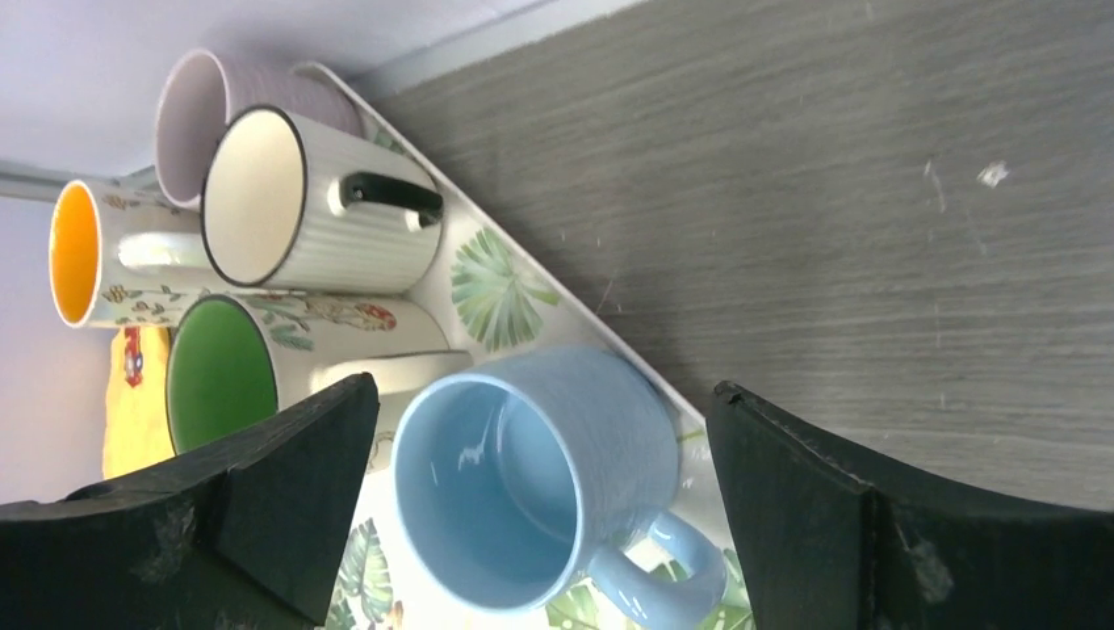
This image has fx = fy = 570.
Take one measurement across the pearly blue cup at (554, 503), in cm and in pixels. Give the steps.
Real span ≈ 11.7 cm
Edge pixels: (409, 540), (677, 473)
Span in pixels = √((677 - 409)² + (540 - 473)²) = 276 px
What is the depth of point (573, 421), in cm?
20.0
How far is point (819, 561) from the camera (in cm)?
8.7
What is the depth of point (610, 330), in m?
0.283
